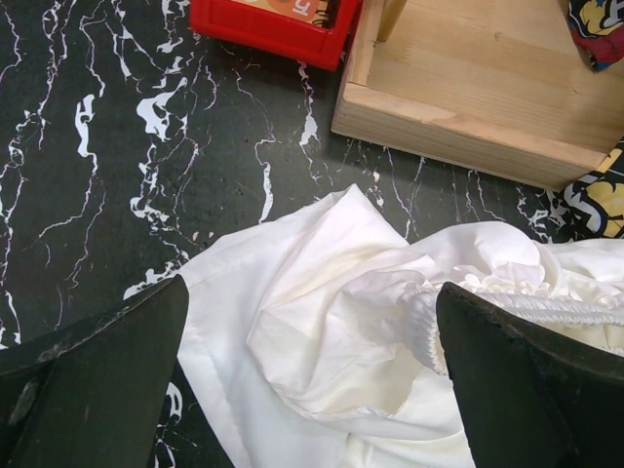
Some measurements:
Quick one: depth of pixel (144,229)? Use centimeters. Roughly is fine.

32 centimetres

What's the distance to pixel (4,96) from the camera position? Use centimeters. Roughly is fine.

32 centimetres

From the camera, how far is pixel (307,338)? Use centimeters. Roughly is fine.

27 centimetres

